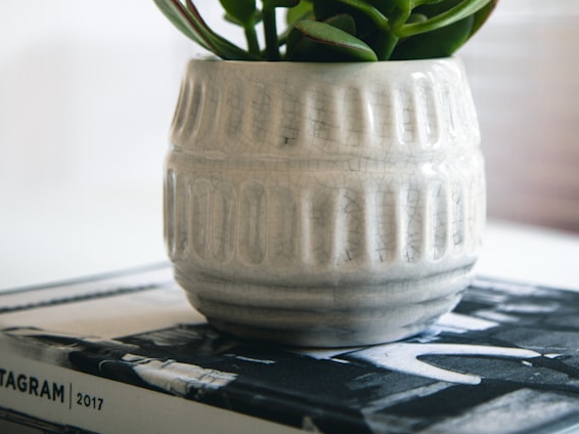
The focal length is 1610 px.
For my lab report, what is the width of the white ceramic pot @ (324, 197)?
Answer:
The white ceramic pot @ (324, 197) measures 3.6in across.
